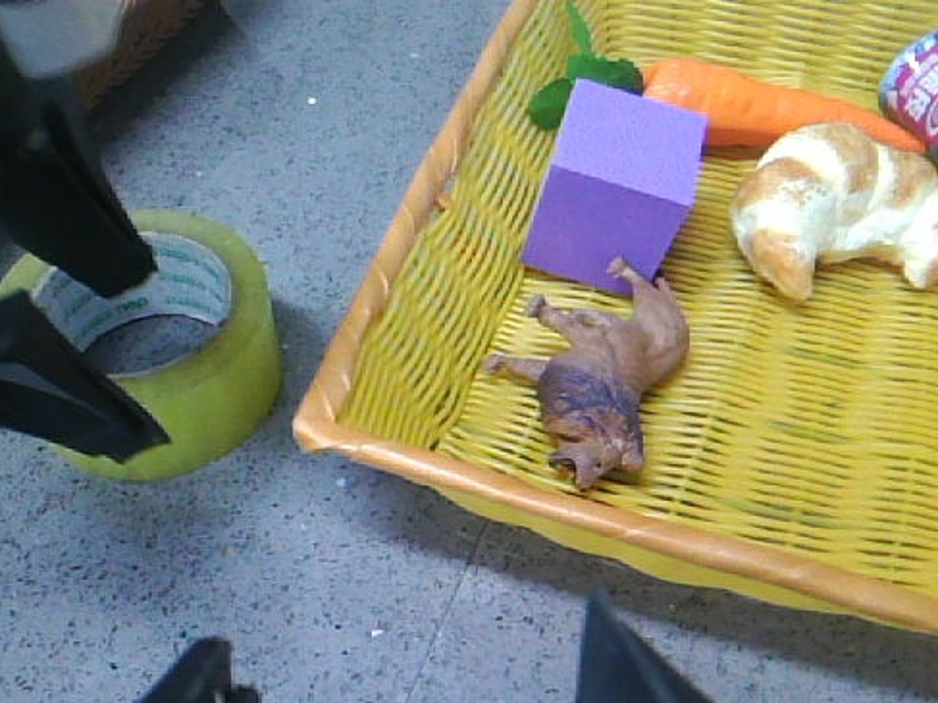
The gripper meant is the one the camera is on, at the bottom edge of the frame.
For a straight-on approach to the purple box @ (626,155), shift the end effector 92 mm to the right and 43 mm up.
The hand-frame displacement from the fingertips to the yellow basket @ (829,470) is 167 mm to the right, 72 mm down and 250 mm forward.
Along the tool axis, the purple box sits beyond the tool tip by 315 mm.
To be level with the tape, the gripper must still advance 252 mm.
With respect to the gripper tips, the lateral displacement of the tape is 75 mm to the left.
